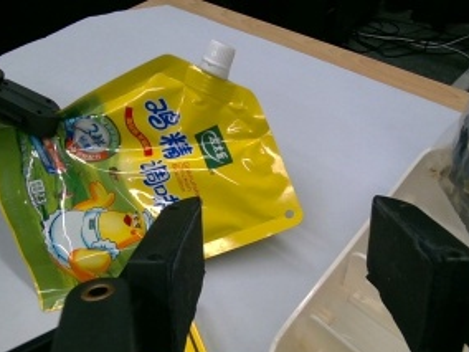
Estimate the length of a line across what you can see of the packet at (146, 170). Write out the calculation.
Actual size ~ 20.2 cm
Edge pixels: (8, 221), (268, 126)
Apparent size = sqrt((268 - 8)**2 + (221 - 126)**2) = 277 px
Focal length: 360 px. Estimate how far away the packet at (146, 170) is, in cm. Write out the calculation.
Distance from the camera = focal length * actual size / apparent size = 360 * 20.2 / 277 = 26.3 cm
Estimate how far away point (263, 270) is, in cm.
27.4
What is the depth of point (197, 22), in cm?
54.2
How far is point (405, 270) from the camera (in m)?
0.08
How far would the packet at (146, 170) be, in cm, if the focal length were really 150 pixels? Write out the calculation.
Distance from the camera = focal length * actual size / apparent size = 150 * 20.2 / 277 = 10.9 cm
